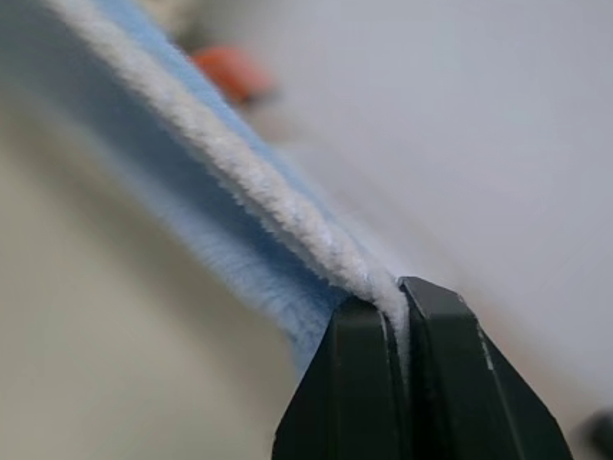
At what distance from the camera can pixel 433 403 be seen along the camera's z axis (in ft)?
0.208

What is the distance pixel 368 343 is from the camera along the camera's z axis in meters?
0.071

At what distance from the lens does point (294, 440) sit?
0.204 feet

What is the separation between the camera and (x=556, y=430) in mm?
62

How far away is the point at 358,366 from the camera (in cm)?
6.7

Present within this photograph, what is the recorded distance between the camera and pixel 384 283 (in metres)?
0.084

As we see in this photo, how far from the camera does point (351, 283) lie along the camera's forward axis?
0.281ft
